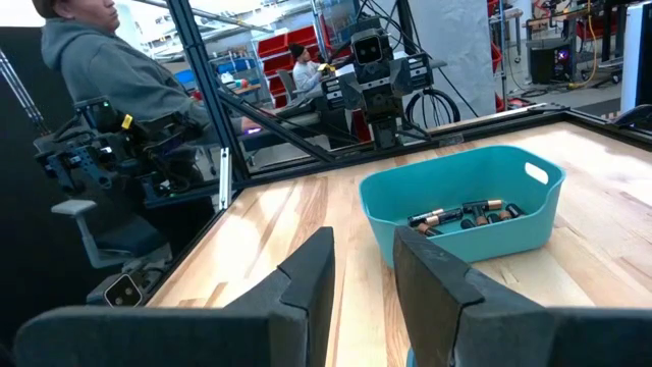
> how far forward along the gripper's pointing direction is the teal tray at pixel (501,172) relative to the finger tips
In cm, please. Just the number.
31.4
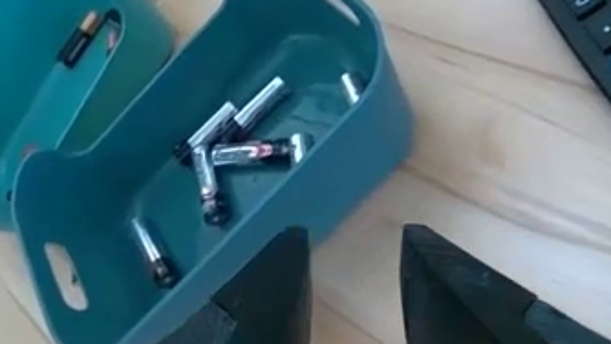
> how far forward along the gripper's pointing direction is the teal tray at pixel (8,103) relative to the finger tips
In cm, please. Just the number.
35.6
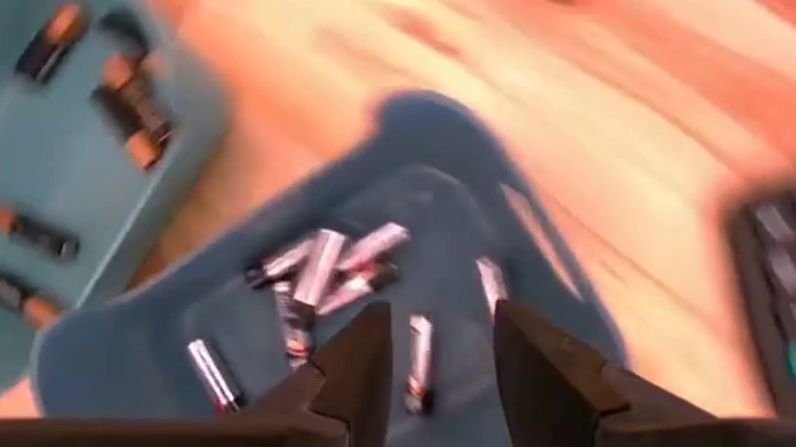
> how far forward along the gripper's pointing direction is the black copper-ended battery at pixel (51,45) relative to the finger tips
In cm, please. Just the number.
18.0
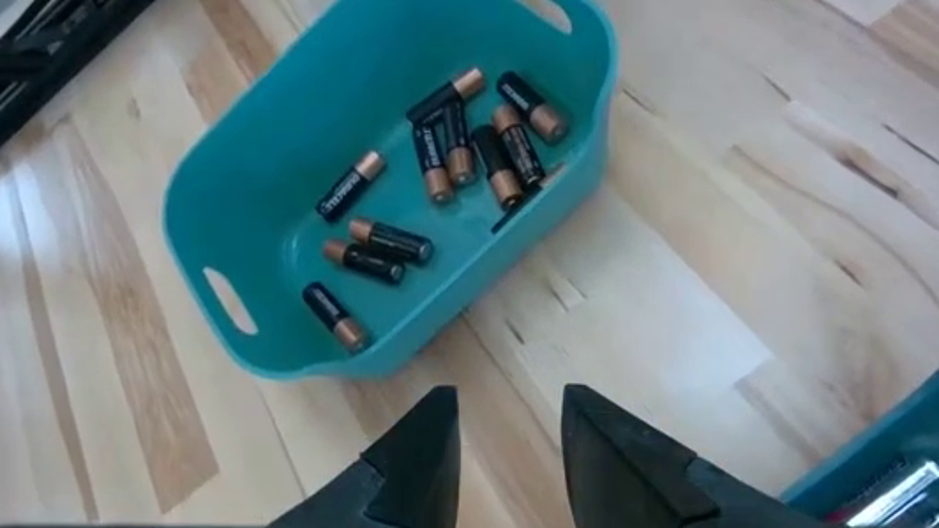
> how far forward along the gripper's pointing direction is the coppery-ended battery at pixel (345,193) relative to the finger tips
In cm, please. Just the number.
23.7
